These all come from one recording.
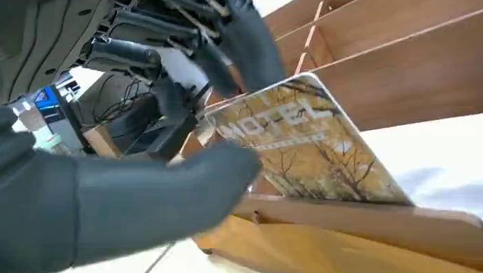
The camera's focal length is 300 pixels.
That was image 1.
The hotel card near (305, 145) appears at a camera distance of 10.1cm.
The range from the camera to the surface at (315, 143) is 9.7cm.
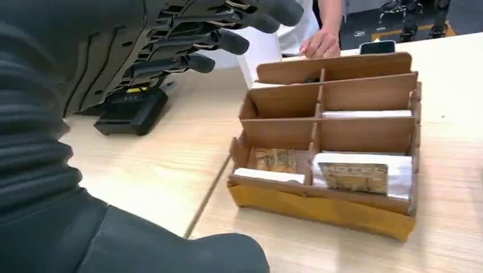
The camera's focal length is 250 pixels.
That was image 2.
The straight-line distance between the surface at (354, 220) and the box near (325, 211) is 3.0cm.
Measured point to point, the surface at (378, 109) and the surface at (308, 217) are 15.1cm apart.
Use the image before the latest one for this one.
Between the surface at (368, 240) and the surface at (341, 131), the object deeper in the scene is the surface at (368, 240).
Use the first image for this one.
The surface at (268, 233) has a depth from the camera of 15.5cm.
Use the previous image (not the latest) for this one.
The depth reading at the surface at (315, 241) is 13.5cm.
